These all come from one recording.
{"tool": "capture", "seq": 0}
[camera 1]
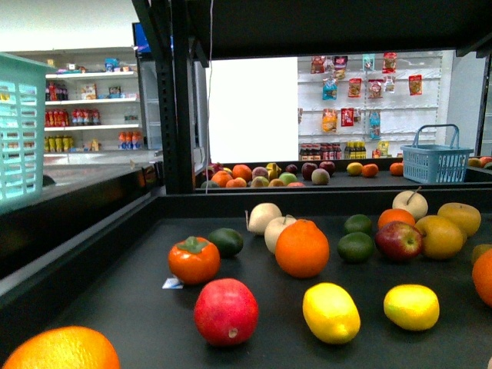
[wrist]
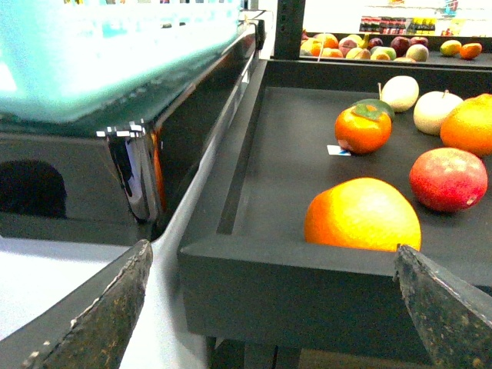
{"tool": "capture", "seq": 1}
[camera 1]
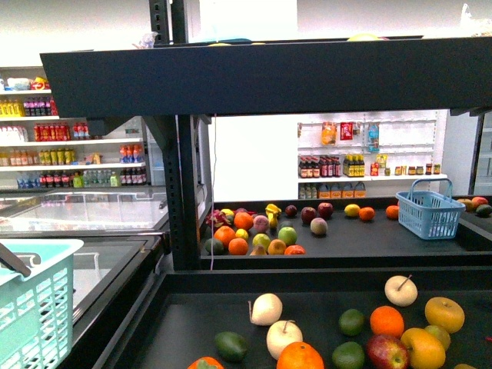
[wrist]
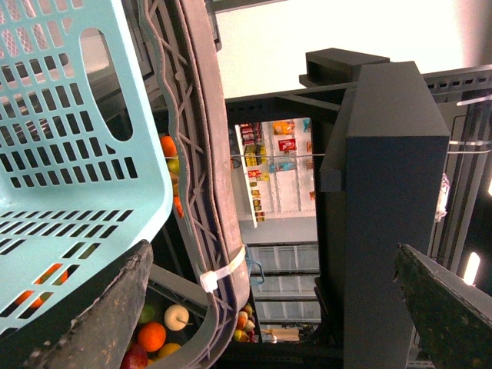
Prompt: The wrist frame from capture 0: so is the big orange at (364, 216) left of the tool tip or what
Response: Nope

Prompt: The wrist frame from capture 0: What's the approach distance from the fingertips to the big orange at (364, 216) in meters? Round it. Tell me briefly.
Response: I'd say 0.10 m.

